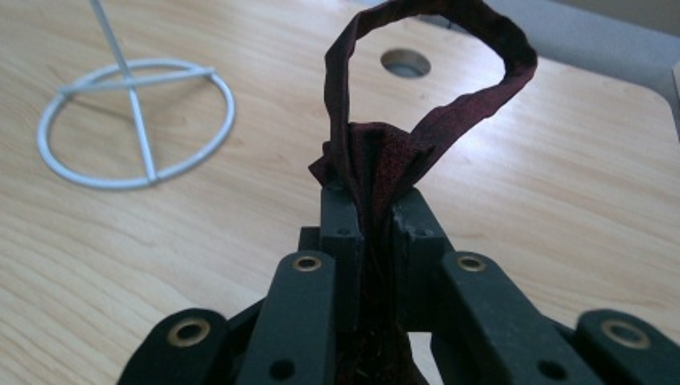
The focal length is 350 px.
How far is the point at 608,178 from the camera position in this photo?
0.877 feet

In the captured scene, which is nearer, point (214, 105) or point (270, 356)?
point (270, 356)

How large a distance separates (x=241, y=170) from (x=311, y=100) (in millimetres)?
93

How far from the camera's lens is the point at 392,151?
0.313 feet

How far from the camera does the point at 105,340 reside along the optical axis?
6.88 inches

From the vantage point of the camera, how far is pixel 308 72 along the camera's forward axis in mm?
316

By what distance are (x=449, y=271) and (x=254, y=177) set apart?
0.192 metres

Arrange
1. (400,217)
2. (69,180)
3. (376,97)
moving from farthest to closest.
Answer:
(376,97) > (69,180) > (400,217)

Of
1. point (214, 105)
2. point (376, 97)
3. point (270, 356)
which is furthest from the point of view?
point (376, 97)

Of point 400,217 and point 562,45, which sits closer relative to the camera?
point 400,217

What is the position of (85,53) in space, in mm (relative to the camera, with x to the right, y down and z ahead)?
(-223, -123, 304)

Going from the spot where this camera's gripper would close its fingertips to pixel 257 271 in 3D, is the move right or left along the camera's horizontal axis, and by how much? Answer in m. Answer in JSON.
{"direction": "left", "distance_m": 0.056}

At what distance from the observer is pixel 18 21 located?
1.057 ft

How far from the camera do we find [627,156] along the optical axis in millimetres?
283

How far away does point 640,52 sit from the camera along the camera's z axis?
144.3 centimetres

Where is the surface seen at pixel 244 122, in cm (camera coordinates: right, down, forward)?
(-7.3, -5.5, 27.1)

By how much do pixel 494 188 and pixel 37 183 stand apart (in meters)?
0.311

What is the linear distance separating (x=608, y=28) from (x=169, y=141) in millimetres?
1841

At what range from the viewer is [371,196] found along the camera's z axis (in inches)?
3.82

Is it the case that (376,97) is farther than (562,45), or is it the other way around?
(562,45)

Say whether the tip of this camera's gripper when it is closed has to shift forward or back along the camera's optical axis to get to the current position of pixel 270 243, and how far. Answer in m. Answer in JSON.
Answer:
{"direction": "forward", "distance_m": 0.101}

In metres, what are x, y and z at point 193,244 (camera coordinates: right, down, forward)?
(-0.087, 0.031, 0.209)

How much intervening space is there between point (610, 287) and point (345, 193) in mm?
211

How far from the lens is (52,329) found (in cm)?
17.6

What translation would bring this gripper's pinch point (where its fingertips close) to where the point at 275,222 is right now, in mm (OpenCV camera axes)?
(-49, 10, 110)

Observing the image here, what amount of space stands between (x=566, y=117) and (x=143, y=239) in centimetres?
34.9

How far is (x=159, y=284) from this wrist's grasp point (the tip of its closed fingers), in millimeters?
142
